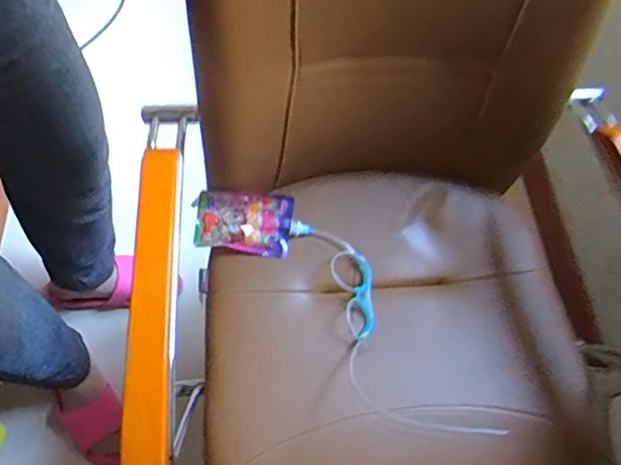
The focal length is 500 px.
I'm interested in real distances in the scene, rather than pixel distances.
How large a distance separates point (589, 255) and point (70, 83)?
102.3 cm

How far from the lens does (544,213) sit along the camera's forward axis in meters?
1.150

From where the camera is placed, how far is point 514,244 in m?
0.709

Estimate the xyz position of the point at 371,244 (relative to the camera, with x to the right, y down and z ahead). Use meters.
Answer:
(0.089, 0.018, 0.737)

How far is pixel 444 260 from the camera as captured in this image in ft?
2.285

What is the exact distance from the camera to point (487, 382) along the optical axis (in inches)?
24.57

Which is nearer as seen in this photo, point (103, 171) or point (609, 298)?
point (103, 171)

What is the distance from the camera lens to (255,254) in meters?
0.674

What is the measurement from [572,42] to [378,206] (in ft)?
1.028

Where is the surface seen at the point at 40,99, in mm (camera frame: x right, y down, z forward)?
(-324, -159, 603)

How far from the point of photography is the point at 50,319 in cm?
81.2

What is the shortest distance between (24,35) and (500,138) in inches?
25.34

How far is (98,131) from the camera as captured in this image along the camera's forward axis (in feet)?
2.259

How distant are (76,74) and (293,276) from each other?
0.369 metres

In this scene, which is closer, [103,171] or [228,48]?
[228,48]

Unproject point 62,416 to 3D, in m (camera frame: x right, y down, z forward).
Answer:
(-0.470, 0.349, 0.953)

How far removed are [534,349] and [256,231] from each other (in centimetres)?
39.5

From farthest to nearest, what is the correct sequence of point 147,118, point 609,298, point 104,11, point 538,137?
point 104,11, point 609,298, point 538,137, point 147,118

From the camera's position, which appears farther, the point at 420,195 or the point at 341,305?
the point at 420,195

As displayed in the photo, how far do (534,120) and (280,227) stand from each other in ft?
1.257

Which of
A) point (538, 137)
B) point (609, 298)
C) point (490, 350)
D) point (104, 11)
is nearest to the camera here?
point (490, 350)

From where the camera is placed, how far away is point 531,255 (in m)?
0.716

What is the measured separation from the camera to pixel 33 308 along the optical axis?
29.75 inches
